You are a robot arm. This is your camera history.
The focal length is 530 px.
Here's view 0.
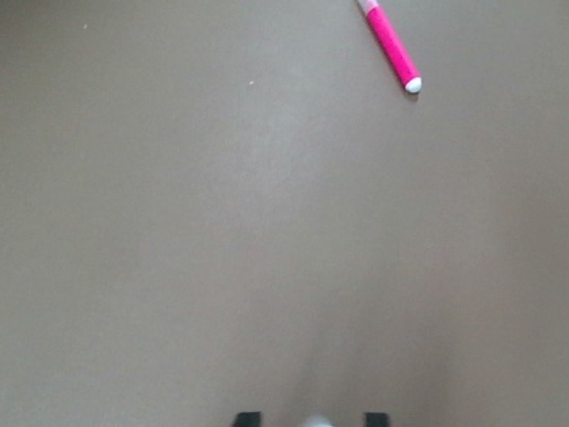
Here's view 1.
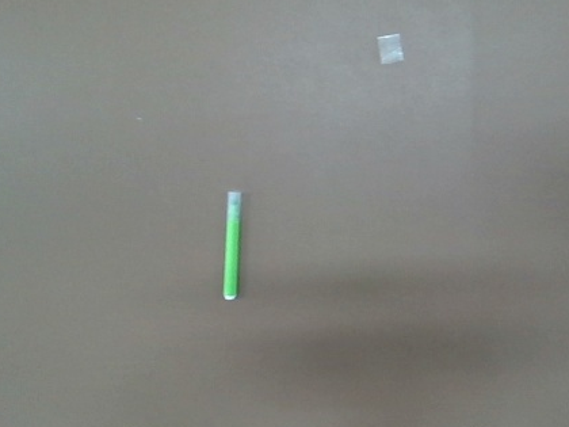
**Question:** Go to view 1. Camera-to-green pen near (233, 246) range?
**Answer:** As far as I can tell, the green pen near (233, 246) is 25.2 inches from the camera.

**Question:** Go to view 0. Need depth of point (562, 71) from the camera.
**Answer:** Point (562, 71) appears at a camera distance of 18.4 inches.

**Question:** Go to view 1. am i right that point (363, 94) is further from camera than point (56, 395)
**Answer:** No.

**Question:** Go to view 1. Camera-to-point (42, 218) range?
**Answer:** As far as I can tell, point (42, 218) is 26.9 inches from the camera.

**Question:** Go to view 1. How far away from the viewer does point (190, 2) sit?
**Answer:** The distance between the lens and point (190, 2) is 24.1 inches.

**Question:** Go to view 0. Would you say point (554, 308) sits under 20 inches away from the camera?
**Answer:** Yes.

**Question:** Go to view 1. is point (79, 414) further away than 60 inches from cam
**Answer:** No.

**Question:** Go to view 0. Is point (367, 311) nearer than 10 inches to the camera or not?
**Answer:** No.

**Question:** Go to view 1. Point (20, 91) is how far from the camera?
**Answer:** As far as I can tell, point (20, 91) is 26.2 inches from the camera.

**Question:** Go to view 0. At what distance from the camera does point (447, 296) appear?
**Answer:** Looking through the camera, point (447, 296) is about 13.5 inches away.

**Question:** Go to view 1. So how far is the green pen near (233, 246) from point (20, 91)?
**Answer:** The actual distance between the green pen near (233, 246) and point (20, 91) is close to 12.2 inches.

